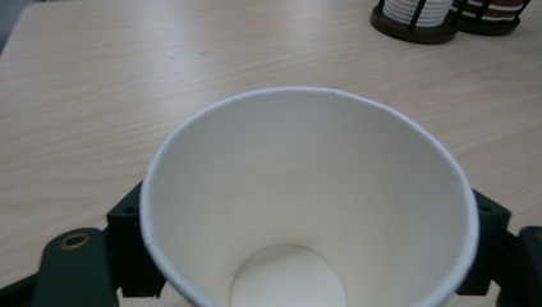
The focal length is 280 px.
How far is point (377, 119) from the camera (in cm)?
8.6
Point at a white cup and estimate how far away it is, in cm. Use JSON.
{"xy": [309, 205], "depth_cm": 11.0}
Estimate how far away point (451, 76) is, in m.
0.280
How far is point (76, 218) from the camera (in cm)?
15.0
